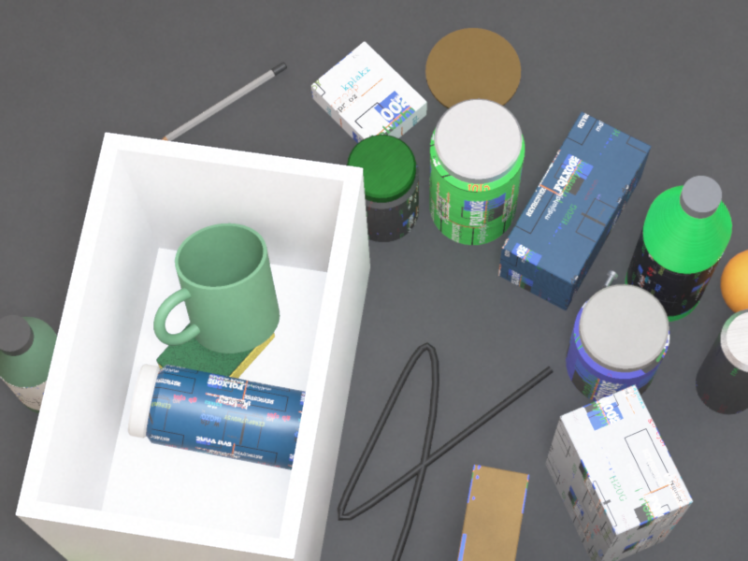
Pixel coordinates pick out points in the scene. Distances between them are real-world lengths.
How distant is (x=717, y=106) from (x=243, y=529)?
1.877 feet

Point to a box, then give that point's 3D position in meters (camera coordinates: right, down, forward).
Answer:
(573, 210), at (0.169, -0.059, 1.405)

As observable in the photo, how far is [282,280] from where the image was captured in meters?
1.46

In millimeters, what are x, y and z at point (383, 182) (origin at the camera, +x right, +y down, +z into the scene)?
(8, -81, 1381)

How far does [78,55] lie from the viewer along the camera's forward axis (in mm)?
1546

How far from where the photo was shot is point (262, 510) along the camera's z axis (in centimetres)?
139.5

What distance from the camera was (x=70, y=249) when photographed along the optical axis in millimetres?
1482

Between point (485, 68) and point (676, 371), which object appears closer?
point (676, 371)

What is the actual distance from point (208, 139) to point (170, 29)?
0.12m

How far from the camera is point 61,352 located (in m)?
1.22

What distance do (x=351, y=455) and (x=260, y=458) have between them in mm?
98

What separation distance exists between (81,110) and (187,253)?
0.24 meters

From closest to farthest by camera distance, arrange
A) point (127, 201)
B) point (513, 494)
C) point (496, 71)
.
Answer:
point (513, 494) → point (127, 201) → point (496, 71)

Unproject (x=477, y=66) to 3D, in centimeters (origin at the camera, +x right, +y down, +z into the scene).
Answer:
(9.5, -19.6, 152.7)

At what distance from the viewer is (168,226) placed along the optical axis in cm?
141.9

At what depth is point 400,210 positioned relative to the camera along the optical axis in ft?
4.63

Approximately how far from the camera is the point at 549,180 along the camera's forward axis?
141.4 cm

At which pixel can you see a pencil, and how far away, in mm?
(225,102), 1518 mm

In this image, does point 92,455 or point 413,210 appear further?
point 413,210
